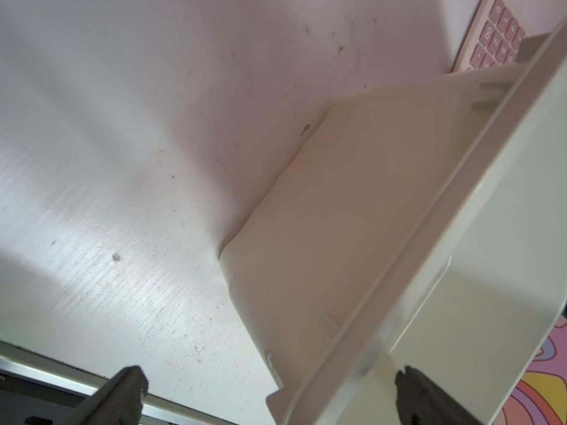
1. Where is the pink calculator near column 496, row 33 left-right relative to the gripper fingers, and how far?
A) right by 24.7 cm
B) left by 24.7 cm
A
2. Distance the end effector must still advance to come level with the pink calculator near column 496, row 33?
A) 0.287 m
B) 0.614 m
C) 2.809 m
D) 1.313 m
A
